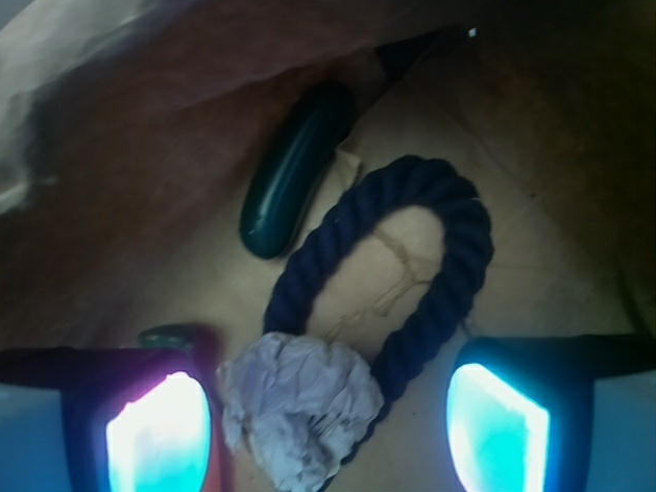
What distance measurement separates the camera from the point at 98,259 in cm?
12.1

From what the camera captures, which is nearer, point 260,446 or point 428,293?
point 260,446

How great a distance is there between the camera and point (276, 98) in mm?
144

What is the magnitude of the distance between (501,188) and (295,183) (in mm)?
95

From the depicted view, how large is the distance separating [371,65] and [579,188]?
4.34 inches

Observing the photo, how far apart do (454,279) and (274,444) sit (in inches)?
3.61

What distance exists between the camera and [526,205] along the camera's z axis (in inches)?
6.19

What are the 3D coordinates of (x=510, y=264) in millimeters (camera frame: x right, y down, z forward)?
(81, 8, 153)

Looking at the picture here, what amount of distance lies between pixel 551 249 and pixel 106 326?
0.200m

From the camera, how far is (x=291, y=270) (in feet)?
0.475

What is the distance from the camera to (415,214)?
0.159m

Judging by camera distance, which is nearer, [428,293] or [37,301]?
[37,301]

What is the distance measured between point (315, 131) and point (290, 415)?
11.1 cm

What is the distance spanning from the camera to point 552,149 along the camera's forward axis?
15.3 cm

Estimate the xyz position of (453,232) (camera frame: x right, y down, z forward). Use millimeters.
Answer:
(53, -6, 147)

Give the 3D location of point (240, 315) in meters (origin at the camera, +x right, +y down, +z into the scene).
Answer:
(-0.040, 0.032, 0.156)

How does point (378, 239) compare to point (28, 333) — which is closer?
point (28, 333)

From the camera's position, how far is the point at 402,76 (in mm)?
167

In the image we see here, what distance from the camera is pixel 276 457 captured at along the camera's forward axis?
0.095m

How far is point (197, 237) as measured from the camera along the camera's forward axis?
0.153 meters

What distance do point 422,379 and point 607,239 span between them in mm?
103
